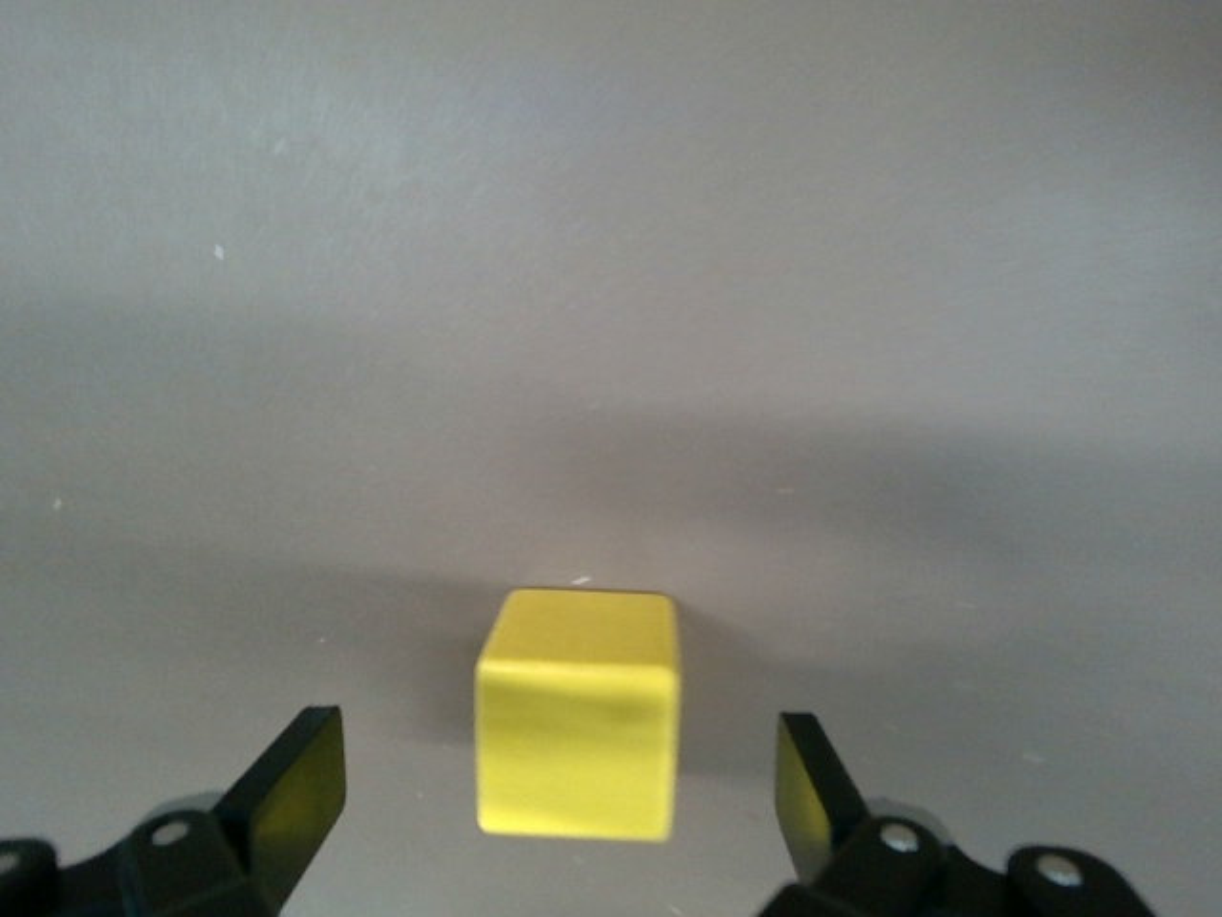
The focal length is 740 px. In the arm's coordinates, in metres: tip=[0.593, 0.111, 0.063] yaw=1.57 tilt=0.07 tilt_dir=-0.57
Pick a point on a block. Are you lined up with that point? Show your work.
Block: at (581, 711)
Spot straight below the gripper: (573, 695)
Gap right in the picture ~ 0.002 m
Gap up in the picture ~ -0.004 m
Picture right, in the arm's axes = (cos(yaw), sin(yaw)) = (cos(1.57), sin(1.57)) = (0.001, 1.000)
Picture up, in the arm's axes = (-sin(yaw), cos(yaw)) = (-1.000, 0.001)
Move = gap right * picture right + gap up * picture up = 0.002 * (0.001, 1.000) + (-0.004) * (-1.000, 0.001) = (0.004, 0.002) m
Goal = tip + move = (0.593, 0.111) + (0.004, 0.002) = (0.597, 0.113) m
Distance to move = sqrt(0.004**2 + 0.002**2) = 0.004 m
Lined up (within 0.02 m)? 0.004 < 0.02, so yes
